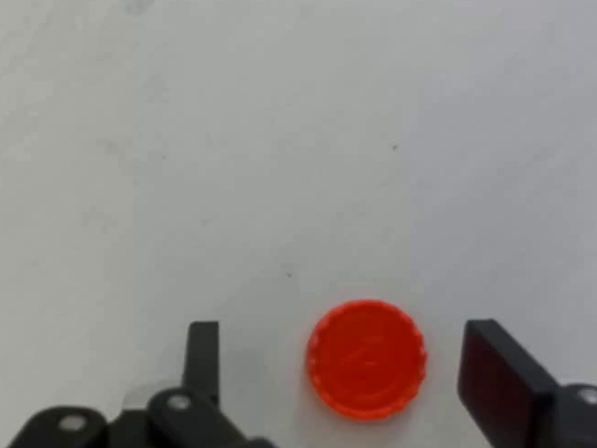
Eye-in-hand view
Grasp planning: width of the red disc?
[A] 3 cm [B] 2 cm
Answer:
[A]
